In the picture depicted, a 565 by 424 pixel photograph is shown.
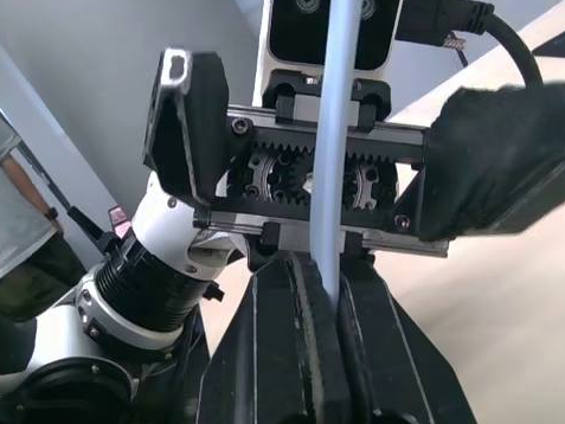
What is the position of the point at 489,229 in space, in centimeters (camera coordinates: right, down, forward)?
(4.2, 0.4, 9.8)

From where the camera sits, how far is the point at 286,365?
0.200 ft

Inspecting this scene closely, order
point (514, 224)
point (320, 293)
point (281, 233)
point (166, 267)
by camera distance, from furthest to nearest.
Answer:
point (166, 267)
point (281, 233)
point (514, 224)
point (320, 293)

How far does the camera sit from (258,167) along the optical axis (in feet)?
0.443

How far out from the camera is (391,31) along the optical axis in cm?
15.1

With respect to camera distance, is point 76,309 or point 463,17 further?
point 76,309

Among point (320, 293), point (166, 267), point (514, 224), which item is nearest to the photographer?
point (320, 293)

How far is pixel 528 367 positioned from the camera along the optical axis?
0.225 meters

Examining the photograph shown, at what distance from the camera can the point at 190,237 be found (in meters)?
0.236

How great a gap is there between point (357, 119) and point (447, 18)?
2.13 inches

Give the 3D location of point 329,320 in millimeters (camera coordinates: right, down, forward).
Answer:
(7, 16, 68)

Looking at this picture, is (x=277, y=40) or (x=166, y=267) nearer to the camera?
(x=277, y=40)

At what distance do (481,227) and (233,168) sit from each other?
69 millimetres

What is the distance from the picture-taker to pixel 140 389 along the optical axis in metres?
0.280

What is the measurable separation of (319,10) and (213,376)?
0.121m

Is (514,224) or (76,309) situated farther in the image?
(76,309)

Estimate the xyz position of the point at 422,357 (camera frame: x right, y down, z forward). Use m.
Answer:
(0.019, 0.020, 0.065)

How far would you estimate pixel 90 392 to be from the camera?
0.821 ft

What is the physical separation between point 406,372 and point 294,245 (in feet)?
0.220

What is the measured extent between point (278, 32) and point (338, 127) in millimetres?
74

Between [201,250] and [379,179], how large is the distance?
0.431ft

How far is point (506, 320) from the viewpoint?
257 millimetres

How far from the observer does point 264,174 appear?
135 mm
